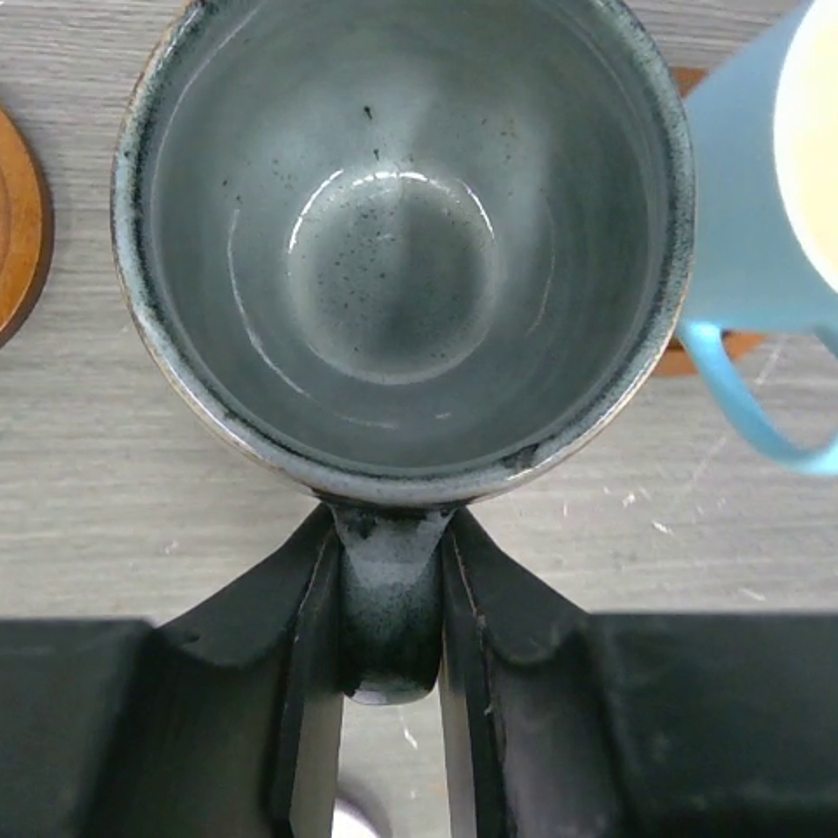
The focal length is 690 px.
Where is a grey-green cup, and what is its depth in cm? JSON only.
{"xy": [404, 217], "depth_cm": 12.8}
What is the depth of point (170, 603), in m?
0.240
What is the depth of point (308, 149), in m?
0.120
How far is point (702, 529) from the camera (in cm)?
26.7
